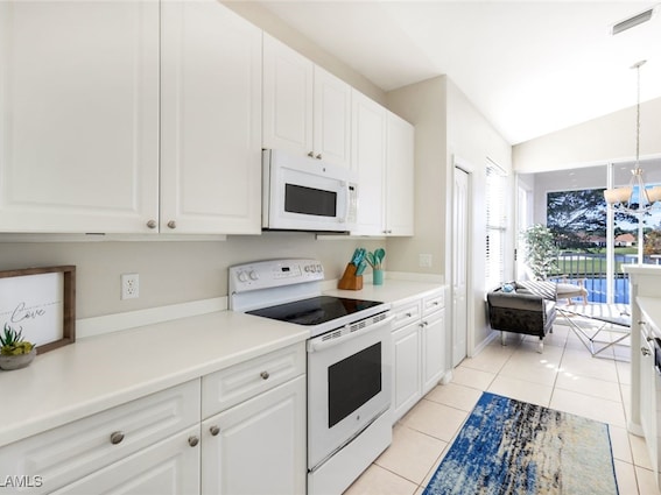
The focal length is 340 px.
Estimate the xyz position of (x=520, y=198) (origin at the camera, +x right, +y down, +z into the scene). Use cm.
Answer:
(327, -84, 585)

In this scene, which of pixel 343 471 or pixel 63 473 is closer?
pixel 63 473

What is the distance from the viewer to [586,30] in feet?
8.88

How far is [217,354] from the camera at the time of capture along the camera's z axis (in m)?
1.24

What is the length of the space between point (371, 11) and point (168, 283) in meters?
2.14

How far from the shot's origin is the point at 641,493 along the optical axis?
1795 mm

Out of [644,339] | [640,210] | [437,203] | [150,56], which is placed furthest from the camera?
[640,210]

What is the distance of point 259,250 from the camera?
2.19 metres

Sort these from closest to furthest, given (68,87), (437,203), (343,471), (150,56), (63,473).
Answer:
(63,473)
(68,87)
(150,56)
(343,471)
(437,203)

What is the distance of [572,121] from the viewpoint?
492 centimetres

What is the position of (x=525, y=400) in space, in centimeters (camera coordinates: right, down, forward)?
(161, 126, 281)

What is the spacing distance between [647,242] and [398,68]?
4.59 metres

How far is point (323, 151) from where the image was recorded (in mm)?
2204

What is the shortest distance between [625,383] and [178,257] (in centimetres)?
393

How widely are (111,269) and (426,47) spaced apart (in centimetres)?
268

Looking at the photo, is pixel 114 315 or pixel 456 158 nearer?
pixel 114 315

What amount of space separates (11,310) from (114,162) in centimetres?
60

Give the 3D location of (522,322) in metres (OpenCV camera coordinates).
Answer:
(2.19, 0.85, 3.86)

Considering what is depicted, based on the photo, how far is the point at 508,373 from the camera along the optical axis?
336cm

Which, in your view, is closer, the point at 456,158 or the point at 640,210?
the point at 456,158

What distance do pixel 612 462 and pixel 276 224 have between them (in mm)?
2448

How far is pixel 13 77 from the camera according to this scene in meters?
1.03

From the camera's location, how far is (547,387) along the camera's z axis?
3.05 metres
